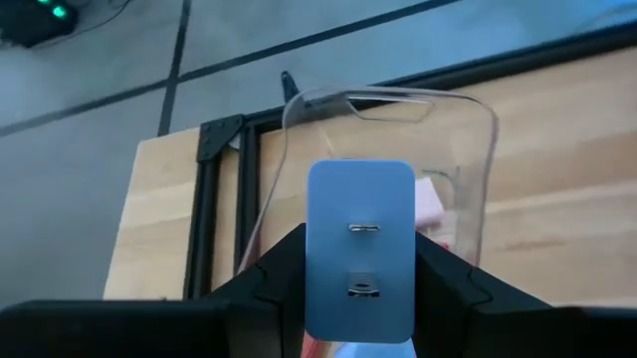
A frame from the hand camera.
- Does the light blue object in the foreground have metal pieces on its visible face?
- Yes, it does.
- camera to pixel 202,48 distance pls
- 197.7 cm
- Distance from camera to pixel 578,216: does it exceed 60 cm?
- No
- Pixel 434,66 or the plug block located at 360,248, which one's closer?
- The plug block located at 360,248
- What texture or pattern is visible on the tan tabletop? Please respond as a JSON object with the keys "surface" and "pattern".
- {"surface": "tan tabletop", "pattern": "wood grain"}
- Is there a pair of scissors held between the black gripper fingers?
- No, the gripper fingers are not holding scissors.
